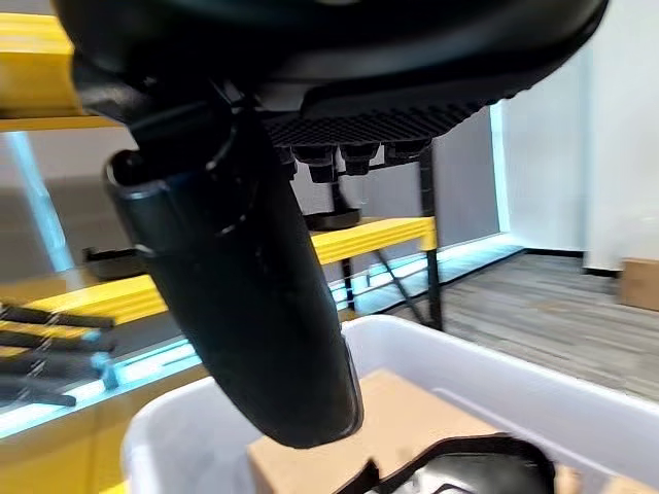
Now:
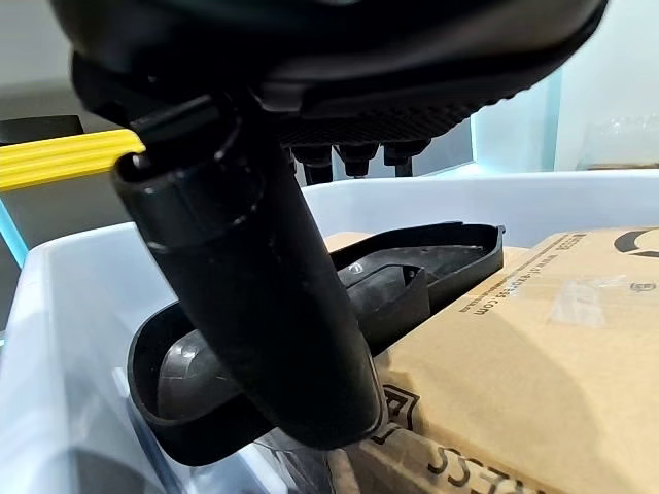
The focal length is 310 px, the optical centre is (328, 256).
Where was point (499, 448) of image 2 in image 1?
out of view
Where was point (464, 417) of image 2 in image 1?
out of view
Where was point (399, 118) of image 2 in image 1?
on the gripper
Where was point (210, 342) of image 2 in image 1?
on the gripper
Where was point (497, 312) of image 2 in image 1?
out of view
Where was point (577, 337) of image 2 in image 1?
out of view
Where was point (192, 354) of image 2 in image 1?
out of view
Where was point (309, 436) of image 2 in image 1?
on the gripper
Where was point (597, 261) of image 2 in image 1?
out of view
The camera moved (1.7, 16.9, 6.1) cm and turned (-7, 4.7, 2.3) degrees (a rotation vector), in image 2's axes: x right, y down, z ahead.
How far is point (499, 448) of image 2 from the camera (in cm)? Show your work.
In image 1: out of view, so can't triangulate
Depth ≈ 7.5 cm
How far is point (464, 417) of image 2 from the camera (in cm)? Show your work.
In image 1: out of view, so can't triangulate
Depth ≈ 8.4 cm
